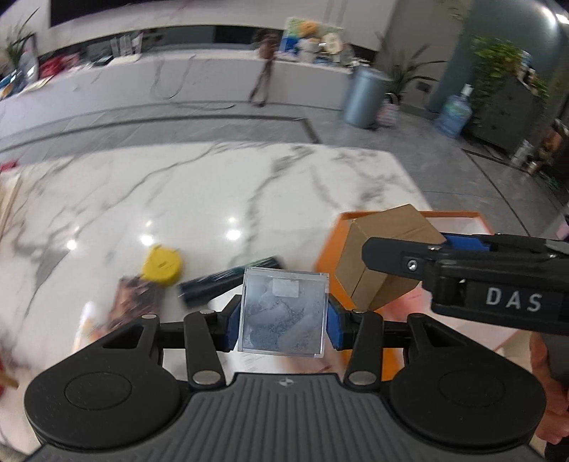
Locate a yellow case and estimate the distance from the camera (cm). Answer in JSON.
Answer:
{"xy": [162, 265], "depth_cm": 30.7}

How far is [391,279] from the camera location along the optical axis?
142 millimetres

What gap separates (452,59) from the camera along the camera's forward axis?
159.8 cm

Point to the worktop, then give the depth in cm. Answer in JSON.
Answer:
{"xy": [213, 199], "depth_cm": 41.8}

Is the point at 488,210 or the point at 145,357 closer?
the point at 145,357

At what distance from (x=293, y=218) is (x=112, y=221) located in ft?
0.958

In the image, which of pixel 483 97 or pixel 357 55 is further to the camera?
pixel 483 97

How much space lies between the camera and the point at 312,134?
1.405 metres

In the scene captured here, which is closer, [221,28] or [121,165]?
[121,165]

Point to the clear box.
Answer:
(283, 313)

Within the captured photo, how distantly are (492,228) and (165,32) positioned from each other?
7.791 ft

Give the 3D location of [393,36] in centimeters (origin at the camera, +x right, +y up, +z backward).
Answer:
(81.7, 151.9, -145.2)

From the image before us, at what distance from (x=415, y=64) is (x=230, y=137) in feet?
4.974

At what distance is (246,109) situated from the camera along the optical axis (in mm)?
1457

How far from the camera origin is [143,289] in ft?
0.913

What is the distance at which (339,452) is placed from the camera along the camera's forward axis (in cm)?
3.7

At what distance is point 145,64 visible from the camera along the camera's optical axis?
3.654 ft

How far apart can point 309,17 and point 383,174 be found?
1.490 metres

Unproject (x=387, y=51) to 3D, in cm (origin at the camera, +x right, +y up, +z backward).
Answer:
(77.2, 141.2, -154.9)

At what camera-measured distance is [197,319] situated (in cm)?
9.0
